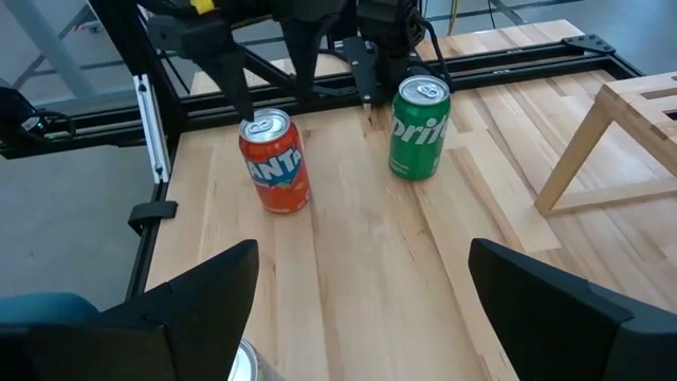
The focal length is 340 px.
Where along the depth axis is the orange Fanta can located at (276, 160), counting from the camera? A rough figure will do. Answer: approximately 0.36 m
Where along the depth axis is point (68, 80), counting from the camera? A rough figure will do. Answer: approximately 2.17 m
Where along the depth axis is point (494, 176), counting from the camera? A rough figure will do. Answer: approximately 0.45 m
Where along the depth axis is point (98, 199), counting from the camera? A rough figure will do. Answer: approximately 1.66 m
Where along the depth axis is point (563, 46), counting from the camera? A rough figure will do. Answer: approximately 0.60 m
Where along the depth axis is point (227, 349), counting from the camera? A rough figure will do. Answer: approximately 0.08 m
